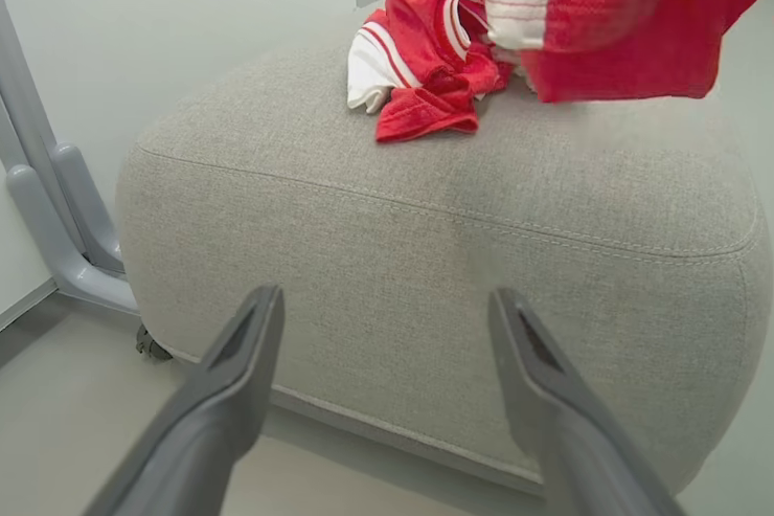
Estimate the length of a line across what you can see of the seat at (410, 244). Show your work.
True size: about 51.6 cm
Edge pixels: (120, 173), (766, 332)
Size in the image = sqrt((766 - 120)^2 + (332 - 173)^2) = 665 px
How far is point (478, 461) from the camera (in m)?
0.44
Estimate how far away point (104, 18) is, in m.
0.67
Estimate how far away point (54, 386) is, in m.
0.64
